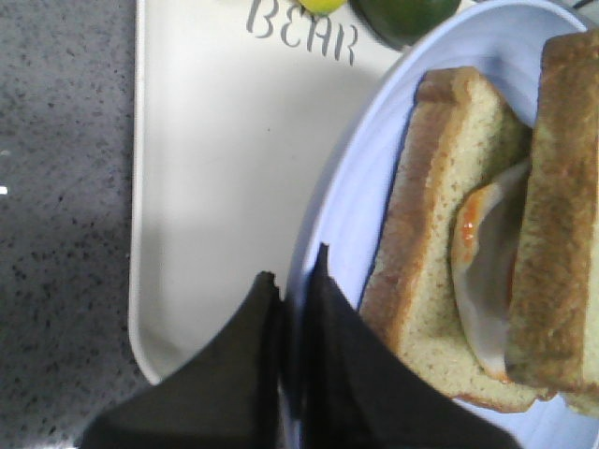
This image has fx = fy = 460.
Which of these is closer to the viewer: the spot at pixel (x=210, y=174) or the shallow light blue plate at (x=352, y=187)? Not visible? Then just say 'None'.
shallow light blue plate at (x=352, y=187)

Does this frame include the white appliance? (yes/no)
No

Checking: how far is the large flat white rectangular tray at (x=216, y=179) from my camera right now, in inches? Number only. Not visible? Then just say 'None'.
8.9

